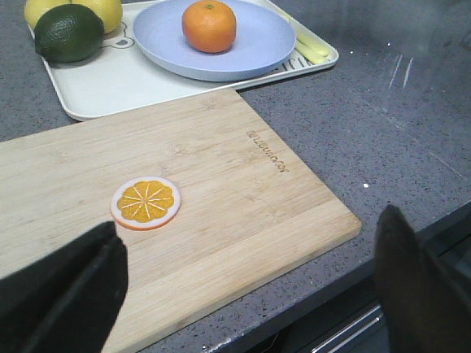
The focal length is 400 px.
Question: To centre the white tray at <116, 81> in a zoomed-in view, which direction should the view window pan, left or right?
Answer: left

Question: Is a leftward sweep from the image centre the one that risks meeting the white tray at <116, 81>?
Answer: yes

